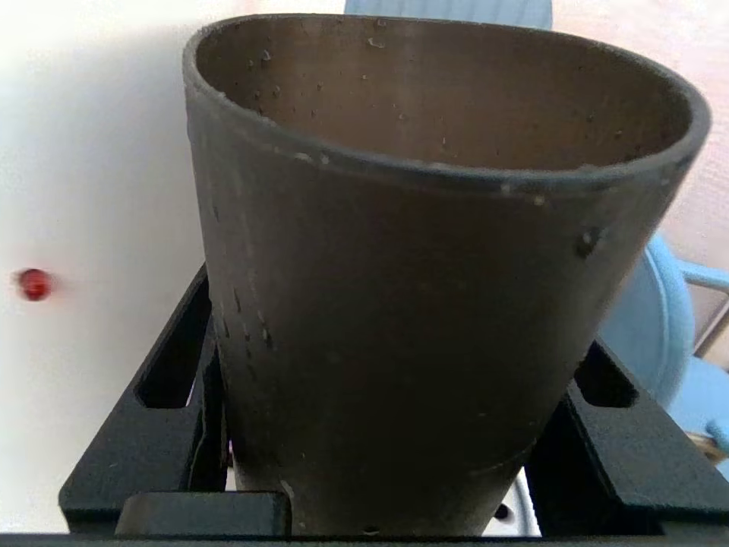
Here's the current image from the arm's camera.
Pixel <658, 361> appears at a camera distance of 0.591 metres.
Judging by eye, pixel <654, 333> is 0.599 metres from the camera.
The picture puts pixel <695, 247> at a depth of 1.184 metres.
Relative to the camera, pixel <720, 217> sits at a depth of 1.150 metres.
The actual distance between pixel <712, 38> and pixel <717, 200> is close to 0.337 metres.
